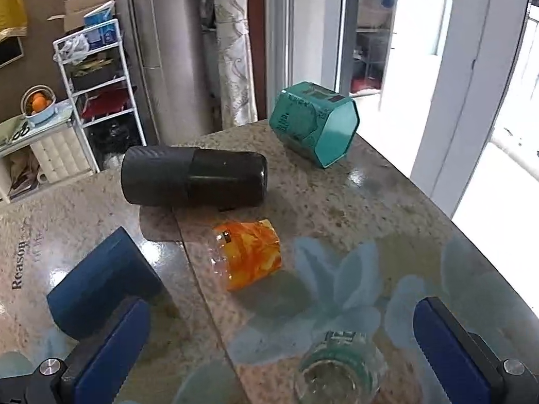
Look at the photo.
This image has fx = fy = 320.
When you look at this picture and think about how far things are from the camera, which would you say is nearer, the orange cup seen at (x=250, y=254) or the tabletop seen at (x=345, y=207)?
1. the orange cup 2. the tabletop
1
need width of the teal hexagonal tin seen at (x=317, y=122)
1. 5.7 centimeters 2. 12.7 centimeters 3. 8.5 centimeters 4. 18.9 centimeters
2
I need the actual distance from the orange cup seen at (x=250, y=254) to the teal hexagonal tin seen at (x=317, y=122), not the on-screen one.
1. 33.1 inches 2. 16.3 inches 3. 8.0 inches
3
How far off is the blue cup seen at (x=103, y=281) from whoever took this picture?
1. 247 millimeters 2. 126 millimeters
1
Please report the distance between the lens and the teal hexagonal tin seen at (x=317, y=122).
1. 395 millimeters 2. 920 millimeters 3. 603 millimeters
1
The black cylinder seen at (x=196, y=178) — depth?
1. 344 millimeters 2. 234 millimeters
1
